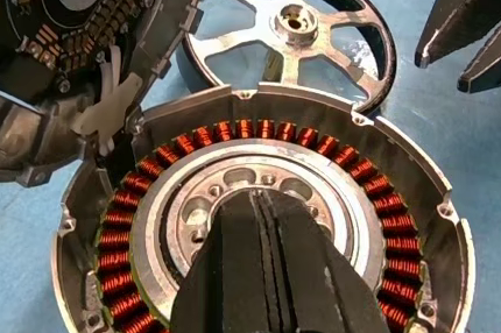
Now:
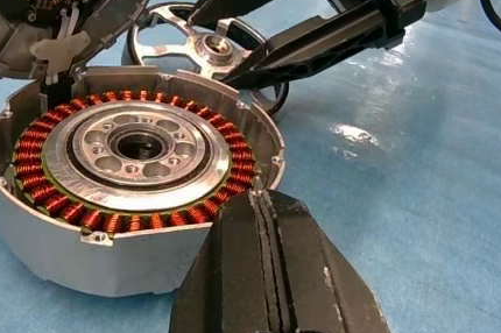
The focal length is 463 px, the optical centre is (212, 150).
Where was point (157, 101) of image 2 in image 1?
[245, 137]
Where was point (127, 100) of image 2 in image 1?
[207, 146]
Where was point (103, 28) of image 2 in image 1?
[152, 55]
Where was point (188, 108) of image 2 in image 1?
[287, 138]
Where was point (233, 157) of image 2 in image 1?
[378, 208]
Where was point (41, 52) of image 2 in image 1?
[87, 126]
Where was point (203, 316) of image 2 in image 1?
on the gripper
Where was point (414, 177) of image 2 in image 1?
out of view
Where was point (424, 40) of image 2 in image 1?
out of view
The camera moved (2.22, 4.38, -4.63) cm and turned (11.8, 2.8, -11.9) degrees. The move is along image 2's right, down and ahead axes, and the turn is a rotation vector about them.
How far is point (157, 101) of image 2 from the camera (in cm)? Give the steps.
Match in image 1: (245, 137)
Lens distortion: small
Corrected for the turn = (245, 137) rotated by (-11.8, -2.8, 11.9) degrees = (215, 237)
Shift in y = 237 - 101 = 136 px
Pixels from centre = 237 - 150 = 87 px
Depth = (focal length * move down - pixels from centre * move ahead) / shift = (463 * 4.38 - 87 * (-4.63)) / 136 = (2027.94 - (-402.81)) / 136 = 2430.75 / 136 = 17.9 cm
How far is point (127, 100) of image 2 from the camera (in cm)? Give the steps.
Match in image 1: (207, 146)
Lens distortion: small
Corrected for the turn = (207, 146) rotated by (-11.8, -2.8, 11.9) degrees = (175, 239)
Shift in y = 239 - 100 = 139 px
Pixels from centre = 239 - 150 = 89 px
Depth = (focal length * move down - pixels from centre * move ahead) / shift = (463 * 4.38 - 89 * (-4.63)) / 139 = (2027.94 - (-412.07)) / 139 = 2440.01 / 139 = 17.6 cm
